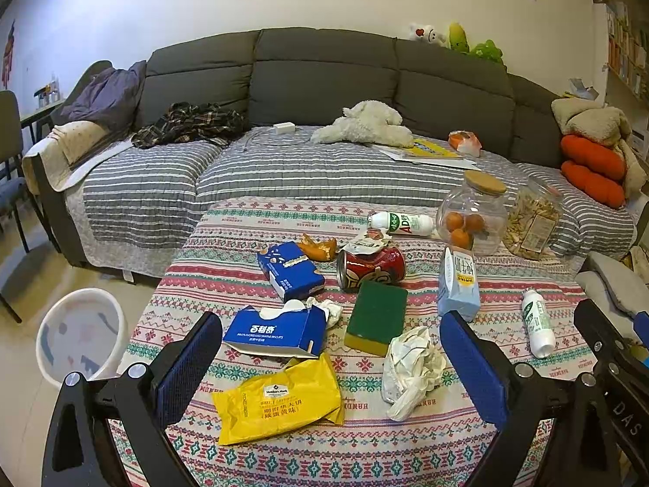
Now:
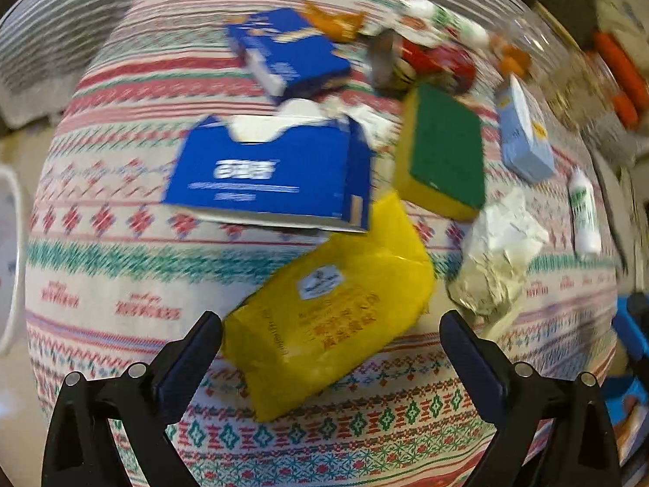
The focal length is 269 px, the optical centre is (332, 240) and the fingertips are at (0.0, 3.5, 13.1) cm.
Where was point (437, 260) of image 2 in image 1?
[374, 380]
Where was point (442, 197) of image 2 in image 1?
[367, 341]
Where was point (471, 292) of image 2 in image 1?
[391, 391]
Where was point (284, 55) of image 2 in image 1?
[285, 275]
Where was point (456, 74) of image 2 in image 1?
[384, 269]
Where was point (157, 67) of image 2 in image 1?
[220, 273]
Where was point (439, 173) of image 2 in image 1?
[366, 329]
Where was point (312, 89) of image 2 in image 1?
[301, 293]
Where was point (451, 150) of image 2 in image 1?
[378, 316]
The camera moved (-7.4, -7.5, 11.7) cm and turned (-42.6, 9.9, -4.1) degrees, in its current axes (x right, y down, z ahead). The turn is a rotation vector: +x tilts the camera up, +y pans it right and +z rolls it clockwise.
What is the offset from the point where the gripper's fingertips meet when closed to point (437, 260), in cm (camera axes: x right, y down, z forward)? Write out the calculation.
Match in image 1: (374, 380)
Lens distortion: significant, but it mostly cancels in the depth
With the camera's turn undone = (374, 380) rotated by (42.6, -9.9, 4.1) degrees = (321, 168)
Parallax in x = 321 - 437 = -116 px
Pixels from centre = 321 - 332 = -11 px
Depth = (focal length × move right - pixels from centre × move ahead) / parallax = (269 × (-7.4) - (-11) × 11.7) / (-116) = (-1990.6 - (-128.7)) / (-116) = -1861.9 / (-116) = 16.1 cm
Right of the camera ≈ 6.6 cm
Down from the camera ≈ 1.3 cm
Offset = (right, down, depth) - fingertips = (6.6, 1.3, 16.1) - (0.0, 3.5, 13.1) = (6.6, -2.2, 3.0) cm
Between the fingers? no
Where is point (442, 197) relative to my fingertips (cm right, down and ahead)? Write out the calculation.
Match in image 1: (367, 341)
Lens distortion: small
With the camera's turn undone = (367, 341) rotated by (42.6, -9.9, 4.1) degrees = (318, 131)
Parallax in x = 318 - 442 = -124 px
Pixels from centre = 318 - 332 = -14 px
Depth = (focal length × move right - pixels from centre × move ahead) / parallax = (269 × (-7.4) - (-14) × 11.7) / (-124) = (-1990.6 - (-163.8)) / (-124) = -1826.8 / (-124) = 14.7 cm
Right of the camera ≈ 6.5 cm
Down from the camera ≈ -2.5 cm
Offset = (right, down, depth) - fingertips = (6.5, -2.5, 14.7) - (0.0, 3.5, 13.1) = (6.5, -6.0, 1.6) cm
Between the fingers? no
